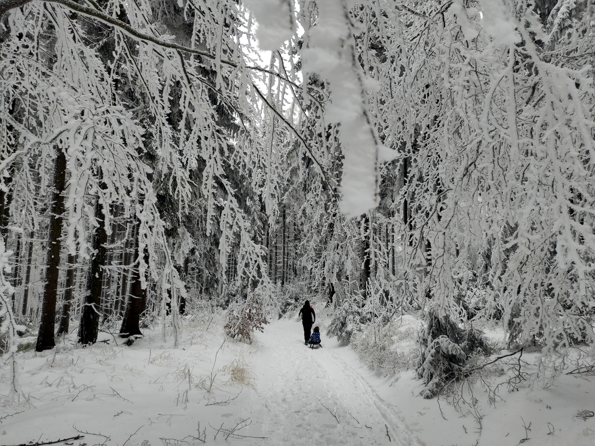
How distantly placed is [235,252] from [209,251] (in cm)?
717

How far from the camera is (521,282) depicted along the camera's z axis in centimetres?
175

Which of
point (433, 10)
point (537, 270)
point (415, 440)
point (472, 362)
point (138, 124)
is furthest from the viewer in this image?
point (138, 124)

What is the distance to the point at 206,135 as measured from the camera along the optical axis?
2.29m

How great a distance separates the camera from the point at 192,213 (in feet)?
26.7

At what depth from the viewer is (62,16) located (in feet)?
7.67

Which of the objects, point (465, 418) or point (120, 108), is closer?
point (120, 108)

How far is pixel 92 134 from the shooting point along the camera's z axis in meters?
1.72

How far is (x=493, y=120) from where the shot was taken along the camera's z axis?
1.33 m

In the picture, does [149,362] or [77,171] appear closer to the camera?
[77,171]

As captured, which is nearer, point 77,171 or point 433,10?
point 77,171

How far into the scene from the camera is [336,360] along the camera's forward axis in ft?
25.7

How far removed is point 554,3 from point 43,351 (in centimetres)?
1254

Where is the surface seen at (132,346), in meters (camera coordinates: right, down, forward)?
(-3.69, 2.77, 6.79)

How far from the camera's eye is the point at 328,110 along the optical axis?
0.56m

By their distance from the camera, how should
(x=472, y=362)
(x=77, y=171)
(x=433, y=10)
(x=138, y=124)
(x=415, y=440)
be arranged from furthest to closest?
(x=138, y=124) → (x=472, y=362) → (x=415, y=440) → (x=433, y=10) → (x=77, y=171)

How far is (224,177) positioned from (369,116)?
7.96 ft

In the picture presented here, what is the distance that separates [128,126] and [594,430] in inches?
186

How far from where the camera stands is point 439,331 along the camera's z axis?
181 inches

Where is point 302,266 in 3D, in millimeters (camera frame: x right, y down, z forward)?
(245, 2300, 16156)

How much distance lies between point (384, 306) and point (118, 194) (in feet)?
26.5

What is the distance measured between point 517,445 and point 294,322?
15.3 meters

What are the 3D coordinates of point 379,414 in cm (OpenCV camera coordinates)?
(117, 275, 435)
